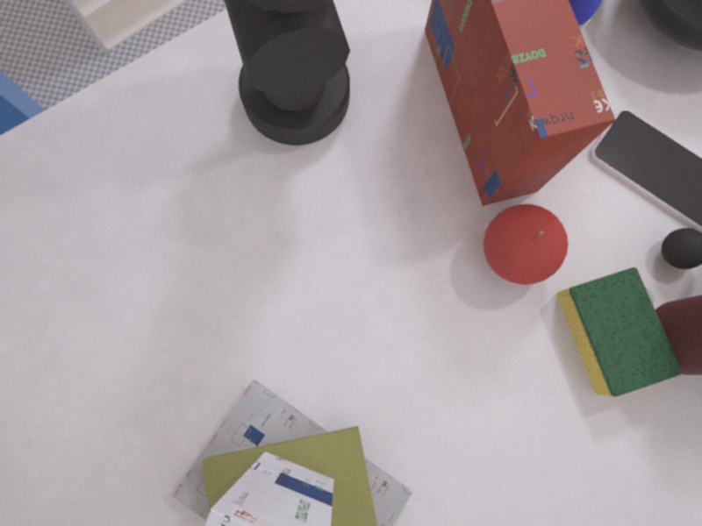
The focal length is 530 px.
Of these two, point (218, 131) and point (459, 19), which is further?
point (218, 131)

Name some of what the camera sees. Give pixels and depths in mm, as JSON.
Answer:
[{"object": "ball", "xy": [683, 248], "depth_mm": 526}, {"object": "sponge", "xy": [618, 333], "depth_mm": 507}, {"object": "box", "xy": [517, 89], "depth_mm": 421}]

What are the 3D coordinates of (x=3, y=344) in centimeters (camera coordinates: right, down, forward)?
(-35.0, 8.2, 53.2)

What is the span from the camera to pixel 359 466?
1.576 feet

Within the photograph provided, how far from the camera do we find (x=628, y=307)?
51.3cm

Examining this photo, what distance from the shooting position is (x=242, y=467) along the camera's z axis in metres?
0.478

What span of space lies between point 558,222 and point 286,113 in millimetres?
293

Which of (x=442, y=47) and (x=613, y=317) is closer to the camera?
(x=613, y=317)

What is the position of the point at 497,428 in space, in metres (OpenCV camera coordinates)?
(0.145, 0.164, 0.524)

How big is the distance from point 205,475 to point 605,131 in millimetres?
543

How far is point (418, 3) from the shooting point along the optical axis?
62.0 cm

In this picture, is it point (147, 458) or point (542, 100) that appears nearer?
point (542, 100)

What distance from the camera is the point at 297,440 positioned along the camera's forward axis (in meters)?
0.487

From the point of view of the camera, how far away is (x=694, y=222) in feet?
1.847

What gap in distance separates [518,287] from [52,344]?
480mm

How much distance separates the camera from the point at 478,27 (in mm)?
463

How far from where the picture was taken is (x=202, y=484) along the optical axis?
0.496 metres

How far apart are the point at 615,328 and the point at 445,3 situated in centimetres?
35.9
